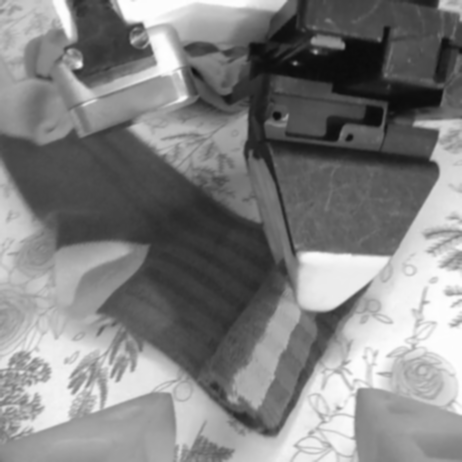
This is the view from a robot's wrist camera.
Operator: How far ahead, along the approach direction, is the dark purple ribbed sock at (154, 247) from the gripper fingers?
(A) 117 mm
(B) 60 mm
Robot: (A)
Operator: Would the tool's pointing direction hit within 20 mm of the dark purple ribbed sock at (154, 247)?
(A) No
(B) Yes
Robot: (A)
